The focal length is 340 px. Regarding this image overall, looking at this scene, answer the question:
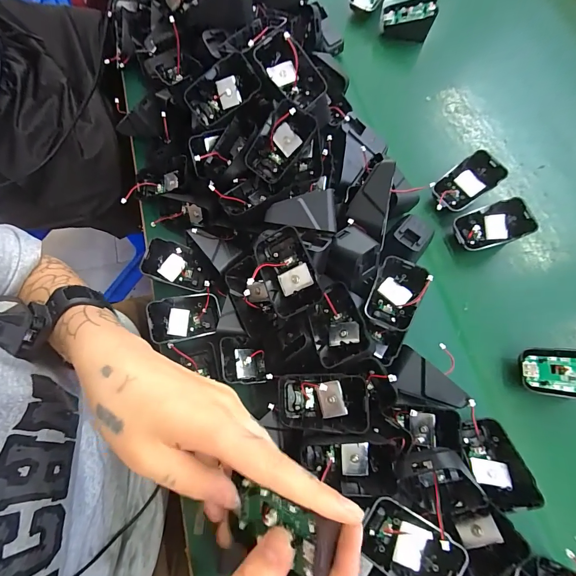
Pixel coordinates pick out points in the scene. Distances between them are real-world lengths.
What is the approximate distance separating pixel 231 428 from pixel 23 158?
0.53 metres

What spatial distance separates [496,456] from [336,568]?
208 mm

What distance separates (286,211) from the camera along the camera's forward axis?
0.32m

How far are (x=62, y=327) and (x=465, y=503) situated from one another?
1.063 feet

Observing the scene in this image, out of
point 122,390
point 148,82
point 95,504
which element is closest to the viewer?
point 122,390

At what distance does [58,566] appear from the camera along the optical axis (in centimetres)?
21.9

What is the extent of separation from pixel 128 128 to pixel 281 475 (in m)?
0.43

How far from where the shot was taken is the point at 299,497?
160 millimetres

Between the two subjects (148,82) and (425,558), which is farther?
(148,82)

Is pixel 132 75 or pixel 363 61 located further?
pixel 363 61

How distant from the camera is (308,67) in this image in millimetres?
335

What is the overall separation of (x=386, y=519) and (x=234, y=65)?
0.41 m

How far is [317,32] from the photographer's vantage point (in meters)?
0.42

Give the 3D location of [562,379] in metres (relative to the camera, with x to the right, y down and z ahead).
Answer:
(0.247, 0.085, 0.333)

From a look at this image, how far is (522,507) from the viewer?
27.0cm

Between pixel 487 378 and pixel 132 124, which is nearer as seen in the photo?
pixel 487 378

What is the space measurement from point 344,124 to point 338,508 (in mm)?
379

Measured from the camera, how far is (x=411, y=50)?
0.52m

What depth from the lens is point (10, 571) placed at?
180mm

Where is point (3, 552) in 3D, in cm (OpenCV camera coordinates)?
(-17.4, 16.1, 17.9)

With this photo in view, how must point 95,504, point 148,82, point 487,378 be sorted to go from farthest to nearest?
point 148,82
point 487,378
point 95,504

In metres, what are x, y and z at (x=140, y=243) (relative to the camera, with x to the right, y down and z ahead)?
(-0.419, -0.122, 0.904)

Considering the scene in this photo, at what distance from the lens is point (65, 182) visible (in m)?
0.50
